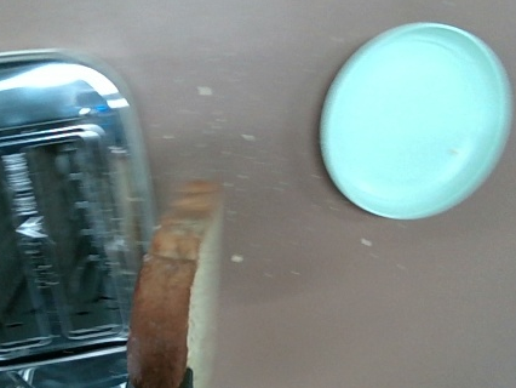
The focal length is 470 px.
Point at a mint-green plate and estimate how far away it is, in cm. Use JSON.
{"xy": [416, 123], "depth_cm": 49.7}
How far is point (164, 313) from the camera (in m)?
0.13
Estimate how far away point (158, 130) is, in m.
0.47
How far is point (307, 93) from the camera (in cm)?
47.9
